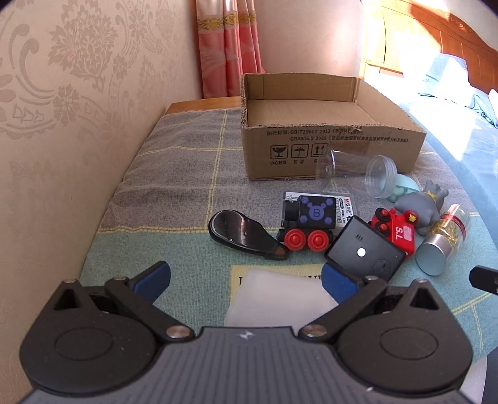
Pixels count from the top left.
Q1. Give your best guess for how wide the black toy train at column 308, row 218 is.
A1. 49 millimeters

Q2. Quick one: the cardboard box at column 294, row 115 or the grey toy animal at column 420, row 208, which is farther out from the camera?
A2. the cardboard box

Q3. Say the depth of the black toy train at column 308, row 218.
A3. 202 millimeters

